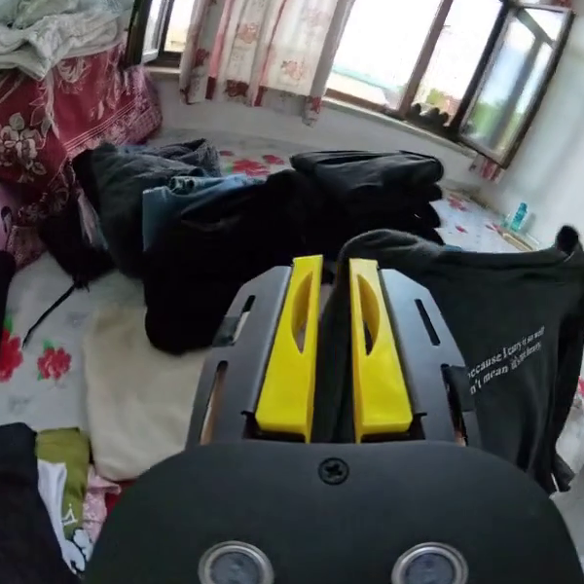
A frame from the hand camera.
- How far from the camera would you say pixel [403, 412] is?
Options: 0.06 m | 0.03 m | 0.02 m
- 0.06 m
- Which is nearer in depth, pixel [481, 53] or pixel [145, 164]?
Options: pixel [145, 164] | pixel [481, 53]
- pixel [145, 164]
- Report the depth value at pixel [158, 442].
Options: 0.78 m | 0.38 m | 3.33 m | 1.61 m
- 0.38 m
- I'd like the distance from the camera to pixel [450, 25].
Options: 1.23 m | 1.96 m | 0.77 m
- 1.23 m
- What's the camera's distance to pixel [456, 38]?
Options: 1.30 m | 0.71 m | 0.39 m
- 1.30 m
